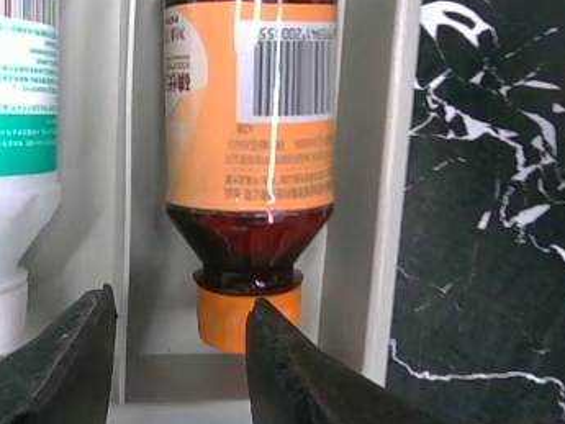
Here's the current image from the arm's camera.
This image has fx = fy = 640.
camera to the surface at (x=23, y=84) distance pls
approx. 136 mm
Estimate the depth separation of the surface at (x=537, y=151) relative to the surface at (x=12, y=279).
approx. 73 mm
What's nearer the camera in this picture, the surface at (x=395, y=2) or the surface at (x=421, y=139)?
the surface at (x=395, y=2)
